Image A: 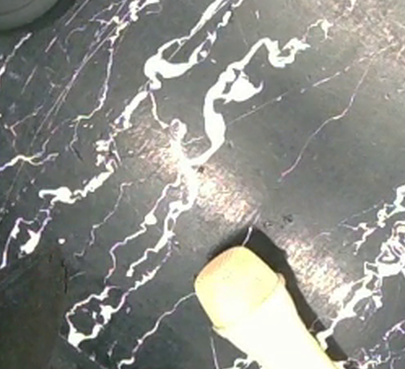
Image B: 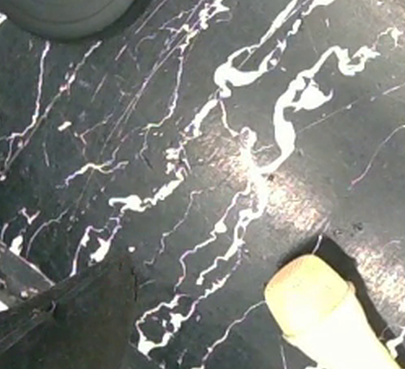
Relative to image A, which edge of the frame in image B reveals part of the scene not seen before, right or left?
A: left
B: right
A: left
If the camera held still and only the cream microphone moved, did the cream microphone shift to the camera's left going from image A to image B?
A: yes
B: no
B: no
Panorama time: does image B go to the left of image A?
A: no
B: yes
B: yes
